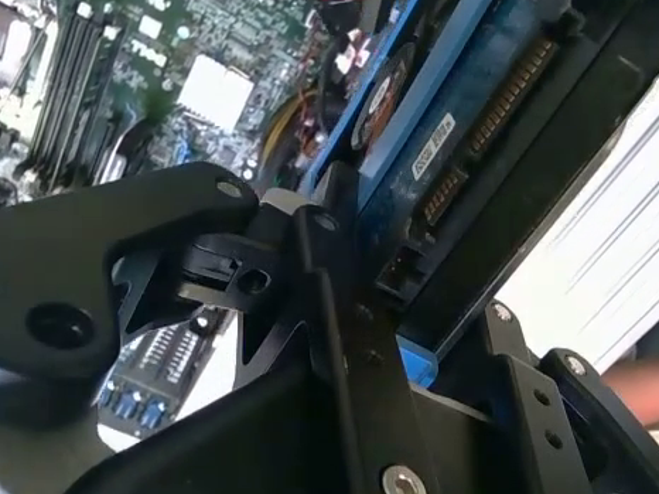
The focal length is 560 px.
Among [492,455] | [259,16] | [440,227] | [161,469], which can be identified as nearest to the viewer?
[161,469]

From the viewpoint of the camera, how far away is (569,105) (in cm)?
9.1

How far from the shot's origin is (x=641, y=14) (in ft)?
0.274

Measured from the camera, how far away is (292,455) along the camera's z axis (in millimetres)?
71

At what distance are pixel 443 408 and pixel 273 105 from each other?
1.180ft

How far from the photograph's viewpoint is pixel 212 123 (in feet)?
1.411

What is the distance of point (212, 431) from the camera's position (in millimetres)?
70

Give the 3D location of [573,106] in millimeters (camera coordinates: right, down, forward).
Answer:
(41, -24, 91)

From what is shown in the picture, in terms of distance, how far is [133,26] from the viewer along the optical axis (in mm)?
403

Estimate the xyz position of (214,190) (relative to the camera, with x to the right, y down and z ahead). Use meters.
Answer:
(-0.021, -0.010, 0.104)

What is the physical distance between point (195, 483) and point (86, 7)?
402 mm

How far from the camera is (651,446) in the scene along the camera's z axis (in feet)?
0.310

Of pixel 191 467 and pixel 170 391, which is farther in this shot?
pixel 170 391

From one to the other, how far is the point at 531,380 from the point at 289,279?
48 mm

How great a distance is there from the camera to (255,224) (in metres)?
0.110

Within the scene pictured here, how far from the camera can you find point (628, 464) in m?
0.093

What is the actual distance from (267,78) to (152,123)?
99mm

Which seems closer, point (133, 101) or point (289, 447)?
point (289, 447)

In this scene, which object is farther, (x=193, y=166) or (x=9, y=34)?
(x=9, y=34)

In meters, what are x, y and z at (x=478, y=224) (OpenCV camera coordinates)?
(0.028, -0.004, 0.103)

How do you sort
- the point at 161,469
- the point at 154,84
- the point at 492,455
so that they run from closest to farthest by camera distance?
the point at 161,469
the point at 492,455
the point at 154,84

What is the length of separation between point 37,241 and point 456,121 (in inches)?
2.90
